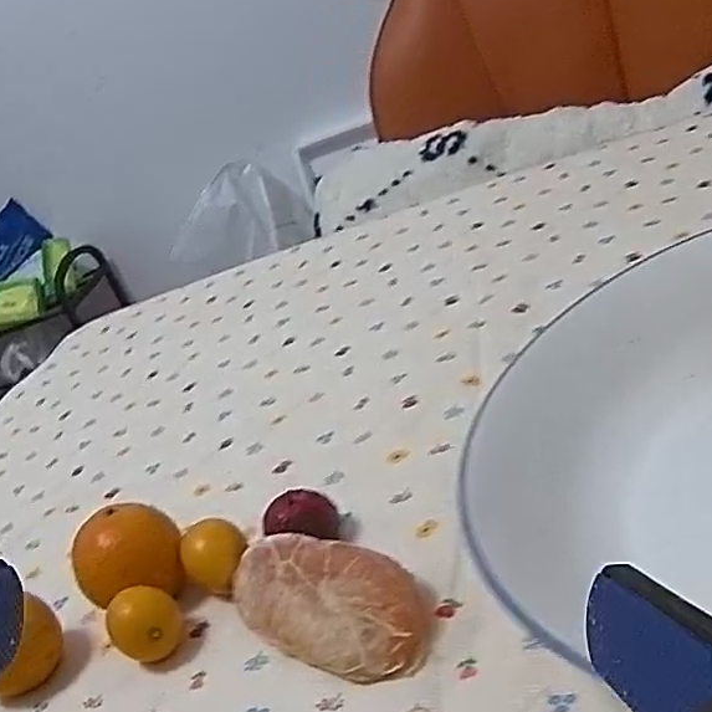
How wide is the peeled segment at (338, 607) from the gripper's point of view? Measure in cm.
3.7cm
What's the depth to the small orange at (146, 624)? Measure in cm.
28.4cm
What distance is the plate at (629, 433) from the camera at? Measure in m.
0.272m
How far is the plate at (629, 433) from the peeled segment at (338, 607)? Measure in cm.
10.3cm
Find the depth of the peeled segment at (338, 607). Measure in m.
0.256m
